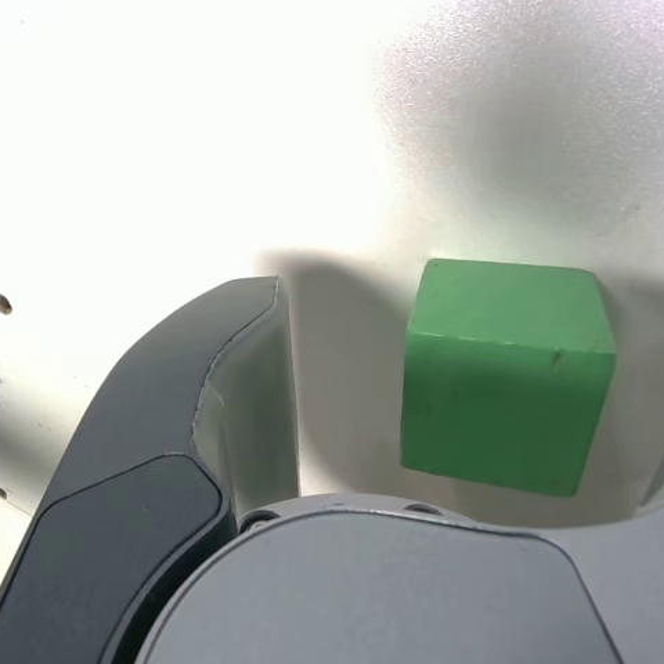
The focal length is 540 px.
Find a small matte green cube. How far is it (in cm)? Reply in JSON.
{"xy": [509, 363], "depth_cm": 11.0}
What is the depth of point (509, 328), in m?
0.113
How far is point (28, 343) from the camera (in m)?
0.221
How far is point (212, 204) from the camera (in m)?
0.159
